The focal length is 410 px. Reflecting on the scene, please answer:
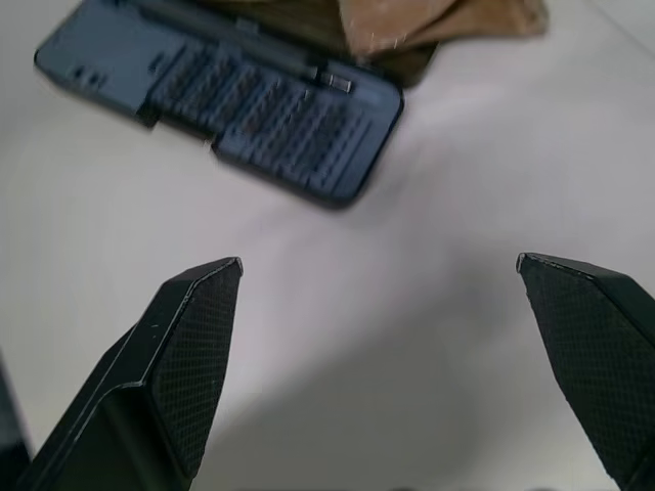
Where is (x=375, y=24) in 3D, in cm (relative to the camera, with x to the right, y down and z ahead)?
(3.0, -12.8, 23.1)

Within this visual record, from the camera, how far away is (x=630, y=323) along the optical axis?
0.065m

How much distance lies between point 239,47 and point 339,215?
0.116m

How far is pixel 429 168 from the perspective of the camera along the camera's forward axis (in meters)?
0.217

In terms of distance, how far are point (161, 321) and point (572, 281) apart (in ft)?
0.257

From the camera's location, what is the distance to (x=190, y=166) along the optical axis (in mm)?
216

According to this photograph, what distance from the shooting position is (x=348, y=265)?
7.74 inches

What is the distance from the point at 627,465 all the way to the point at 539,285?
3.9 centimetres

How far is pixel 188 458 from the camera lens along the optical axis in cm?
6.7

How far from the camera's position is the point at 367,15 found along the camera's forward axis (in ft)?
0.760

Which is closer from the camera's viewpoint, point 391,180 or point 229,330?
point 229,330

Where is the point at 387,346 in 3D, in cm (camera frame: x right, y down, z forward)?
(2.9, 4.5, 17.9)

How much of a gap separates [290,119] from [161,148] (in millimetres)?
72

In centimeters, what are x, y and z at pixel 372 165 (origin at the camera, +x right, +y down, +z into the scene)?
(2.6, -4.1, 21.0)

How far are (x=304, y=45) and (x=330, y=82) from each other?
3.4 cm

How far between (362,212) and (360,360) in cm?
7.4

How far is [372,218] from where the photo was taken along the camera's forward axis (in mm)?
207

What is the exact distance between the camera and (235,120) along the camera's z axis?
21.4 cm

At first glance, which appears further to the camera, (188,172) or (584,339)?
(188,172)

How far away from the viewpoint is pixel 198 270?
87mm

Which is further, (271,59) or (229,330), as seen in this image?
(271,59)
